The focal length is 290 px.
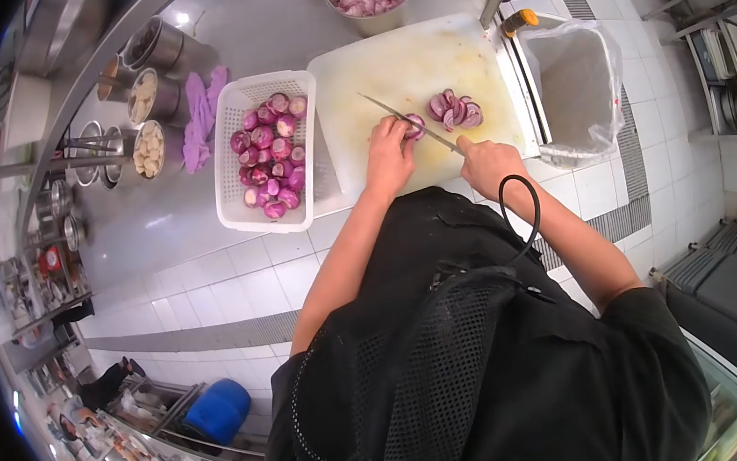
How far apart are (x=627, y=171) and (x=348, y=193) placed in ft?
5.310

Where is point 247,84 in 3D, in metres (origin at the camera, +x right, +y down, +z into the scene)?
(-0.260, -0.294, 0.502)

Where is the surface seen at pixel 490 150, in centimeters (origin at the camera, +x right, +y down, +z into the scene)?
(17.9, -11.7, 38.6)

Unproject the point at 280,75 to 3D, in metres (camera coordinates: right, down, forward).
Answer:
(-0.180, -0.296, 0.485)

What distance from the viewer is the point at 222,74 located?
1.906 ft

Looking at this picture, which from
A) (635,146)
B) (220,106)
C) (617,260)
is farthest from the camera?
(635,146)

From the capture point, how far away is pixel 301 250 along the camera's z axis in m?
1.536

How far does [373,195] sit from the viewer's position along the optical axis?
18.57 inches

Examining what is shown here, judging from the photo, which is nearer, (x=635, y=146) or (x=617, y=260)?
(x=617, y=260)

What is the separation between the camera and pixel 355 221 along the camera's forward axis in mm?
460

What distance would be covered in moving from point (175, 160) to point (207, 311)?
1483mm

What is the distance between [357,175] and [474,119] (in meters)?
0.258

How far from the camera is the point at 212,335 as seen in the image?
1808 millimetres

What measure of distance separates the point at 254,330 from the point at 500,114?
6.094ft

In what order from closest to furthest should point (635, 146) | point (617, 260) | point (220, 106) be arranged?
point (617, 260)
point (220, 106)
point (635, 146)

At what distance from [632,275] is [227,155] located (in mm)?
773

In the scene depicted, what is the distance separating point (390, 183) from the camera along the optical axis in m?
0.469

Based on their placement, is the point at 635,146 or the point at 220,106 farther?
the point at 635,146

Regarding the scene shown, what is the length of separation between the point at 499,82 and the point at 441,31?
162 mm

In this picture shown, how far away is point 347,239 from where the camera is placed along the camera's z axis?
44.6 cm

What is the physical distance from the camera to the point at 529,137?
0.517 meters

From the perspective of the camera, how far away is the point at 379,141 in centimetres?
47.2
